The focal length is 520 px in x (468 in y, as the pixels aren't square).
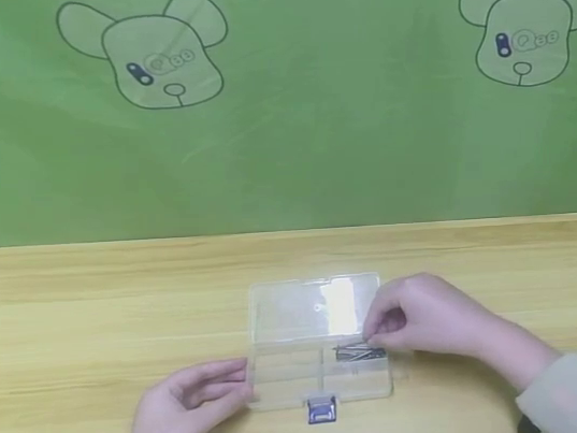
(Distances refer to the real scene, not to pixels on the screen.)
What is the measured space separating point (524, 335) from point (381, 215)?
0.279 m

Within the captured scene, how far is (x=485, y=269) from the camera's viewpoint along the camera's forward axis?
56.8cm

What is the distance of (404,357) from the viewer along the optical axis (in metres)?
0.514

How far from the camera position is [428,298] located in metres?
0.439

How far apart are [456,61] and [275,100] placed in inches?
6.89

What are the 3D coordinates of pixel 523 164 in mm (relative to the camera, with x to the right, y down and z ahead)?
(261, -66, 545)

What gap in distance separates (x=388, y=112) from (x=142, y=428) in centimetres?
37.3

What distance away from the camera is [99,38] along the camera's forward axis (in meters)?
0.458

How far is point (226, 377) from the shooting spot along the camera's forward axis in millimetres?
521

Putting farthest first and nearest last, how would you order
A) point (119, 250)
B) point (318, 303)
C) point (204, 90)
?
1. point (119, 250)
2. point (318, 303)
3. point (204, 90)

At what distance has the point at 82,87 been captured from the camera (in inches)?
19.76

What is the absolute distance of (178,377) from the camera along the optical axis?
0.495 m

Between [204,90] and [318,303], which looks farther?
[318,303]

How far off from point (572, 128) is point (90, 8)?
1.472ft

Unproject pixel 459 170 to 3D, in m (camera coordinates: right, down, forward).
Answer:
(0.189, -0.058, 0.558)

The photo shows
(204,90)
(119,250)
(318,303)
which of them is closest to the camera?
(204,90)

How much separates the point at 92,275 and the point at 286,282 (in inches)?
8.48

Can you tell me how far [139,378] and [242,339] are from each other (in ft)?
0.328

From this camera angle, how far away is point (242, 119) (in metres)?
0.533

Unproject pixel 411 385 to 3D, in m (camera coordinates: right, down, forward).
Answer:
(0.119, 0.185, 0.497)

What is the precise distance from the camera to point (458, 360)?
499 millimetres

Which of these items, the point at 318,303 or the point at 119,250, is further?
the point at 119,250
